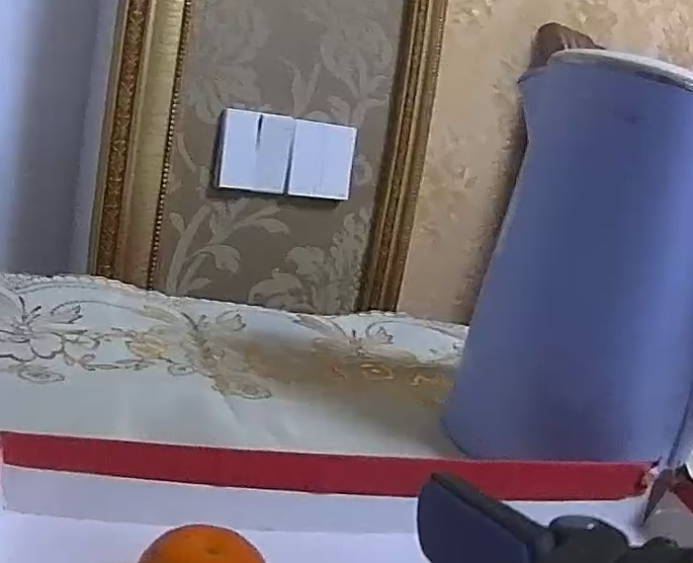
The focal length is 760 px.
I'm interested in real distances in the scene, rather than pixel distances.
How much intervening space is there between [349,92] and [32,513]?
2.385 ft

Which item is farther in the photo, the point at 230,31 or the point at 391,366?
the point at 230,31

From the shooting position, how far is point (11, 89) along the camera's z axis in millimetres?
781

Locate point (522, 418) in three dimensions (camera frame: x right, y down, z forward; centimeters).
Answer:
(9.8, 7.3, 40.1)

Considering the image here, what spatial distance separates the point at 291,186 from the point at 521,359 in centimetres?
54.1

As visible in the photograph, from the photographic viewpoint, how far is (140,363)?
1.455 ft

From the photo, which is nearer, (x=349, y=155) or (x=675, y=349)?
(x=675, y=349)

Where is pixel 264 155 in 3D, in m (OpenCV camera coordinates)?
(-0.093, -0.146, 0.865)

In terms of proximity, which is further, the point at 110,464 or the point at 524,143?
the point at 524,143

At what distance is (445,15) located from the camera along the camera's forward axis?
0.955 m

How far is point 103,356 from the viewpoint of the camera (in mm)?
440

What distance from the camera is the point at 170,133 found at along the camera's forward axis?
0.798 meters

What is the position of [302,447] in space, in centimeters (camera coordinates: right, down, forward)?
(-2.1, 8.6, 38.8)

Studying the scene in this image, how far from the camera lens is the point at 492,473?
327 millimetres

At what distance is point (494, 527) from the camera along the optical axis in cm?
11.3

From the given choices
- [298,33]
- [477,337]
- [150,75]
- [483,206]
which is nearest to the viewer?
[477,337]

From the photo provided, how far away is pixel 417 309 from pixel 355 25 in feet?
1.398

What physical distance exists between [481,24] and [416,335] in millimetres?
614

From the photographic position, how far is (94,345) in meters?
0.450

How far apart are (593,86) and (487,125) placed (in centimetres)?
74.1

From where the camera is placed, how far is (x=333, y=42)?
880 millimetres

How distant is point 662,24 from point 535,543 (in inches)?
55.61

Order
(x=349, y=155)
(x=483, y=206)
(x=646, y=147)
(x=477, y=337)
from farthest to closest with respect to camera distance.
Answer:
(x=483, y=206)
(x=349, y=155)
(x=477, y=337)
(x=646, y=147)
